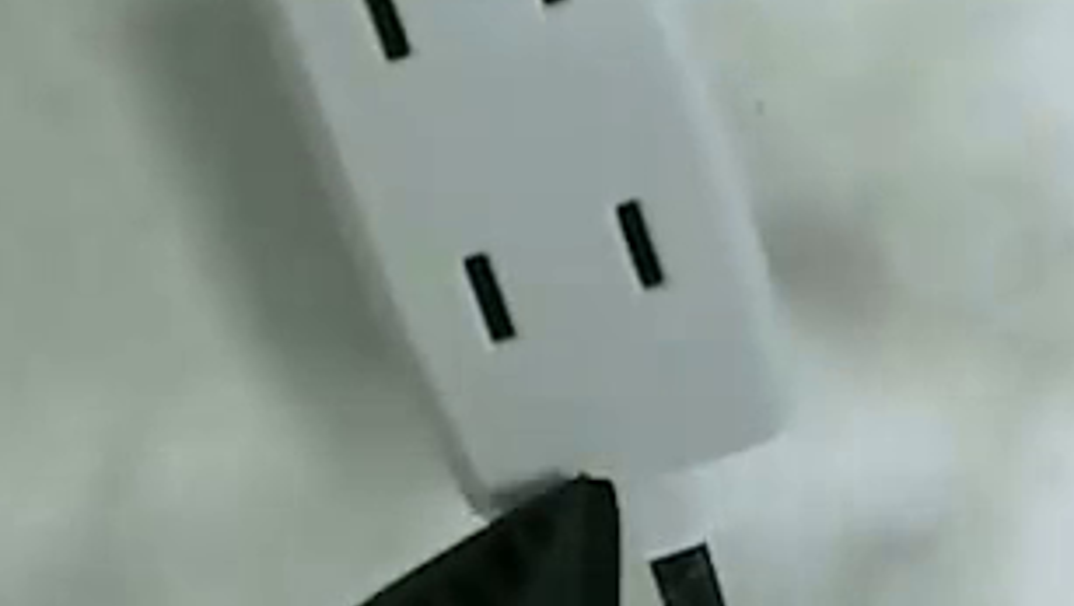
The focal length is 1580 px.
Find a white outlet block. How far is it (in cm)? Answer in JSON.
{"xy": [533, 166], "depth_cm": 11.6}
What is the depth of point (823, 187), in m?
0.138
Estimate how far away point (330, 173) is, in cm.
11.9
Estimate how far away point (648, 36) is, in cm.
11.5
